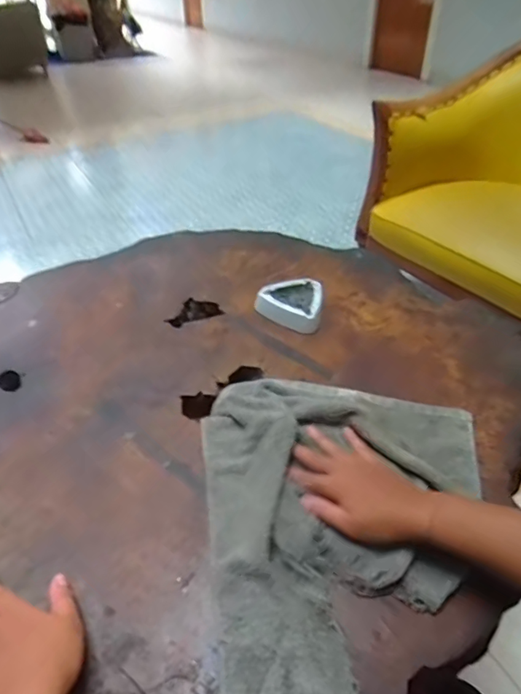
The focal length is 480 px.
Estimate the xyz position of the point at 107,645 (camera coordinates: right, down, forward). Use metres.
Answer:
(-0.142, 0.276, 0.442)

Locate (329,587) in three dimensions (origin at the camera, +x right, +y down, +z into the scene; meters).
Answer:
(0.069, 0.241, 0.480)

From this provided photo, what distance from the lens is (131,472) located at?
583 millimetres

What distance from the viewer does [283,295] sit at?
2.801 feet

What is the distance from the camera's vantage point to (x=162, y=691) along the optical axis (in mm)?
417

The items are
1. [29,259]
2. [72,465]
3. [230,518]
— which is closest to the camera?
[230,518]

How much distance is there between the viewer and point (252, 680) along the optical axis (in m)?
0.422

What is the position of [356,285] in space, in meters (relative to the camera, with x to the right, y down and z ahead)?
(0.179, -0.114, 0.895)

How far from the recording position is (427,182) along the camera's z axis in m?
1.941

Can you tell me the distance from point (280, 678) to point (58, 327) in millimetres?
607

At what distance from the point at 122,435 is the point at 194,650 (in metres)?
0.272

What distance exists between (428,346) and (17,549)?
2.047 ft

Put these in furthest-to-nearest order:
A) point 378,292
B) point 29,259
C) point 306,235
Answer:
point 306,235 > point 29,259 > point 378,292

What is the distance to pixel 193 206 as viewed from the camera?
2.509m

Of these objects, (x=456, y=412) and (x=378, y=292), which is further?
(x=378, y=292)

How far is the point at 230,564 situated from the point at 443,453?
0.996ft

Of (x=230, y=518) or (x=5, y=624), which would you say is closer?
(x=5, y=624)

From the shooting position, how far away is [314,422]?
63.2 cm

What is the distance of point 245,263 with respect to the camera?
0.963 metres

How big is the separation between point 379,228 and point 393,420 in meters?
0.928

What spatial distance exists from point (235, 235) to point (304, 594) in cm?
76.5

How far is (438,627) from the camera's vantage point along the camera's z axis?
46.0 centimetres
